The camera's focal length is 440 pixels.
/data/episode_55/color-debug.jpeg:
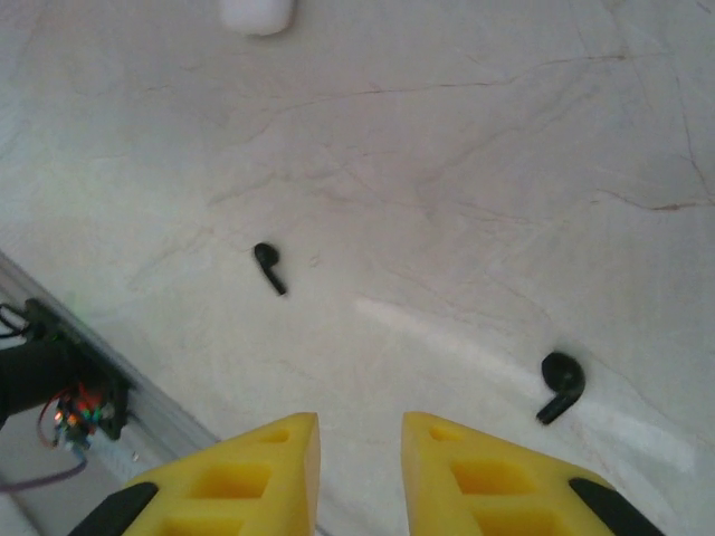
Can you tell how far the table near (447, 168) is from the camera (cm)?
18.9
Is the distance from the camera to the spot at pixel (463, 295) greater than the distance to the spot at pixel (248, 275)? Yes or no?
no
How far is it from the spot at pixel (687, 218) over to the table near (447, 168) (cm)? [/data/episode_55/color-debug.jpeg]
8.8
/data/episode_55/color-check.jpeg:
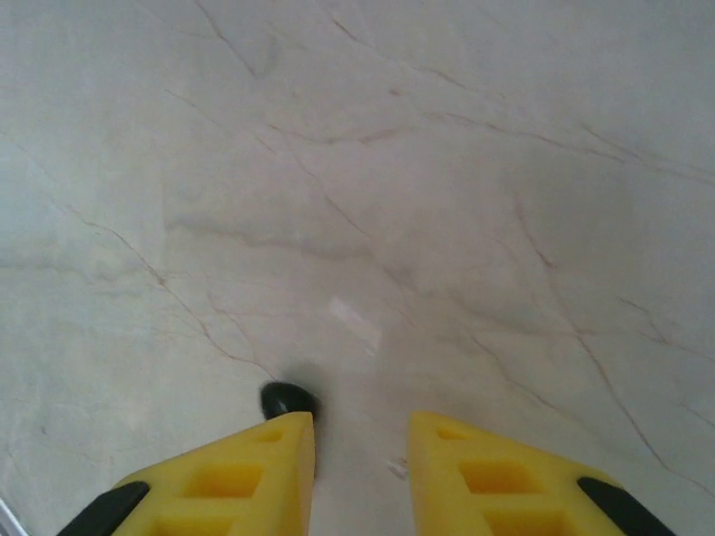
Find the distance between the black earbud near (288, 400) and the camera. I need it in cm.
11.1
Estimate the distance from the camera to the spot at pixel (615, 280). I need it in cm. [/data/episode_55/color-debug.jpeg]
15.9
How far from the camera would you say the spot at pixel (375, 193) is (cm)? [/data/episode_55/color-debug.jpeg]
21.2
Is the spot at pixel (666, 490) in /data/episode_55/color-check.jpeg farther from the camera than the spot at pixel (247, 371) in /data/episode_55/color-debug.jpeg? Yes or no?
no
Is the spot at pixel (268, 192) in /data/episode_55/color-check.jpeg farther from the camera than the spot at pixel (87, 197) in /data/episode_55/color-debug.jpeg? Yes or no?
no
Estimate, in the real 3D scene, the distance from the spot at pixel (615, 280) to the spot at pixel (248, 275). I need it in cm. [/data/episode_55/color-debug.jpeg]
19.8
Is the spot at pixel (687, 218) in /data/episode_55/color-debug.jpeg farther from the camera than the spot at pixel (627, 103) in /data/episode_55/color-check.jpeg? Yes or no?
yes
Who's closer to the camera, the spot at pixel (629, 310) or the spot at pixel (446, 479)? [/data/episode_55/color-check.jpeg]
spot at pixel (446, 479)
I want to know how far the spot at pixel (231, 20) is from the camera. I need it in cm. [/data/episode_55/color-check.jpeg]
11.1
